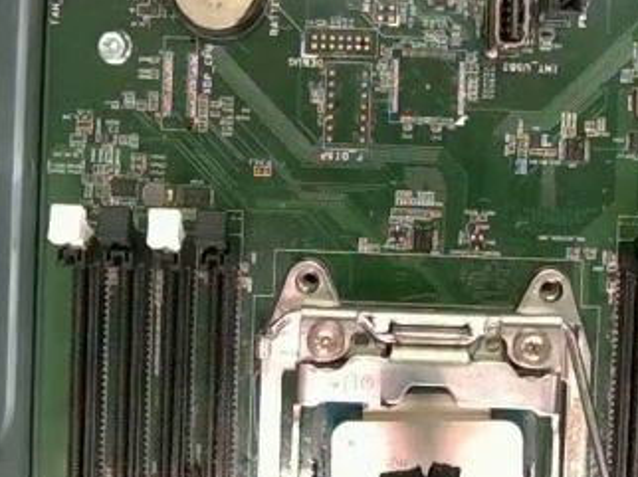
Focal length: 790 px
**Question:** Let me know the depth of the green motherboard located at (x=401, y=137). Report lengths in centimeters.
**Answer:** It's roughly 17.9 cm from the lens.

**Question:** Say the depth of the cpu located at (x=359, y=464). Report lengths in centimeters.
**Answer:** Maybe 17.6 cm.

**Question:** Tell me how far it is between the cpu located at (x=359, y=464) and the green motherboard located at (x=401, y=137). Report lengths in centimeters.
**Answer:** That's roughly 7.3 cm.

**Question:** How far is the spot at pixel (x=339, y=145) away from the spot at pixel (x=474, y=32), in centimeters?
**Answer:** That's roughly 4.0 cm.

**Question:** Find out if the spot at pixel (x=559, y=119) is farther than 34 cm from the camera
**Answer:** no

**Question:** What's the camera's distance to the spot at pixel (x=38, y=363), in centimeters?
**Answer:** 18.7 cm.

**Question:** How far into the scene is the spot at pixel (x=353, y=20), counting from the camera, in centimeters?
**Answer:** I'd say 17.8 cm.

